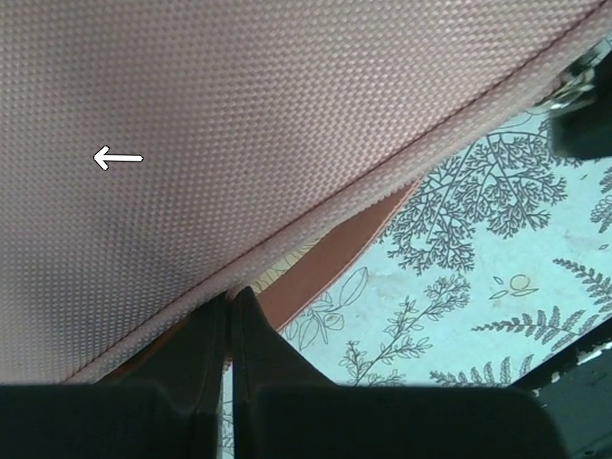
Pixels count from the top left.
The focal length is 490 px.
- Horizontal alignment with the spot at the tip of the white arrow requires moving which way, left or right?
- left
